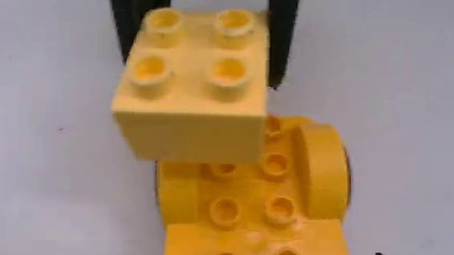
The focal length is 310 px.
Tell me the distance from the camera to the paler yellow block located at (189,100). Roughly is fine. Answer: Approx. 65 mm
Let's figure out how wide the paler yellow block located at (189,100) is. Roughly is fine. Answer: Approx. 32 mm
